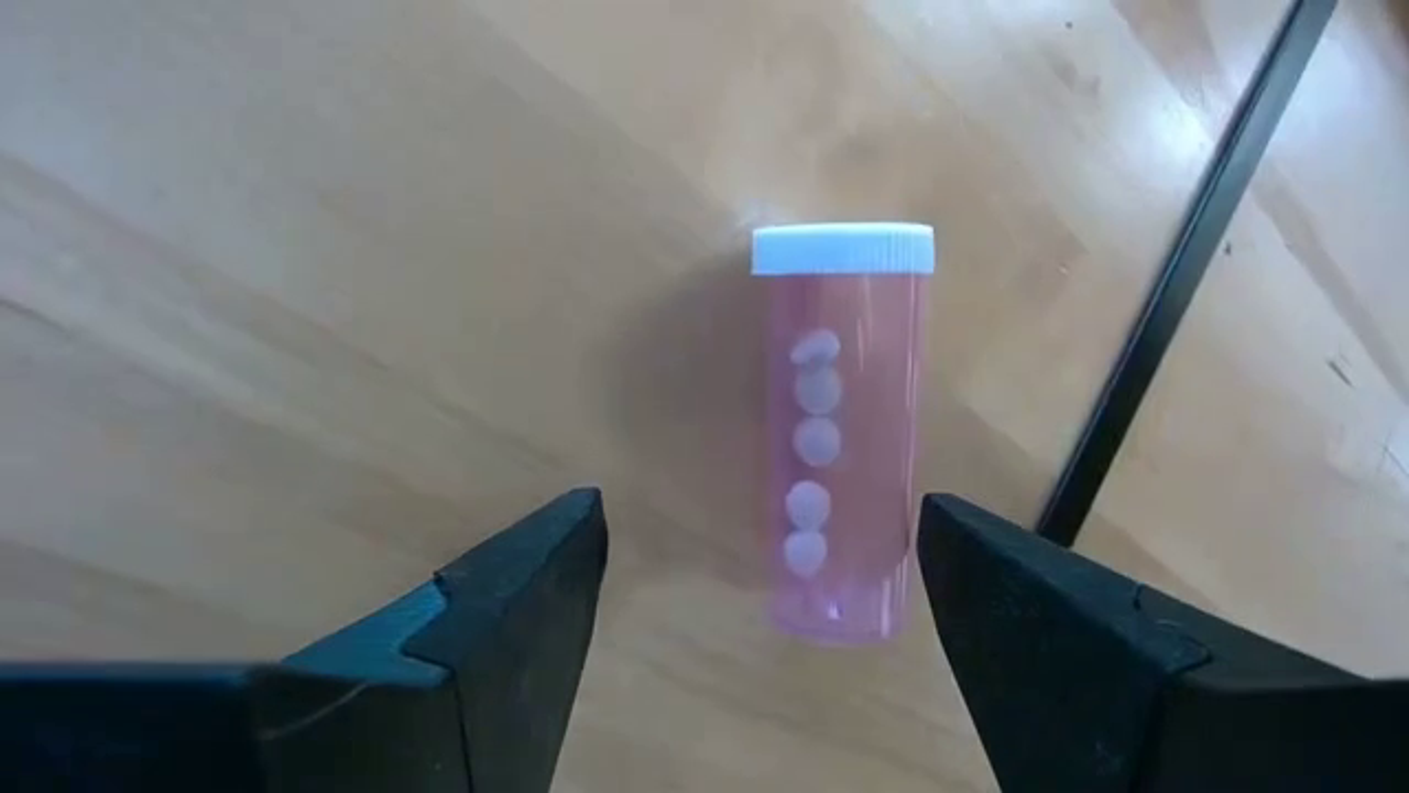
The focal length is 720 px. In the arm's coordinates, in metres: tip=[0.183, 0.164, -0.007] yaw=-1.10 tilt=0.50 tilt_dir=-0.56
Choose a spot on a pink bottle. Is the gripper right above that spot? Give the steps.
Pink bottle: pixel (837, 441)
Spot straight below the gripper: (741, 511)
Error right in the image ≈ 0.009 m
Error up in the image ≈ 0.013 m
Image right, in the arm's axes = (cos(yaw), sin(yaw)) = (cos(-1.10), sin(-1.10)) = (0.454, -0.891)
Image up, in the arm's axes = (-sin(yaw), cos(yaw)) = (0.891, 0.454)
Move = error right * image right + error up * image up = 0.009 * (0.454, -0.891) + 0.013 * (0.891, 0.454) = (0.016, -0.002) m
Goal = tip + move = (0.183, 0.164) + (0.016, -0.002) = (0.199, 0.162) m
Length of the move = sqrt(0.016^2 + (-0.002)^2) = 0.016 m
Lined up (within 0.02 m)? 0.016 < 0.02, so yes
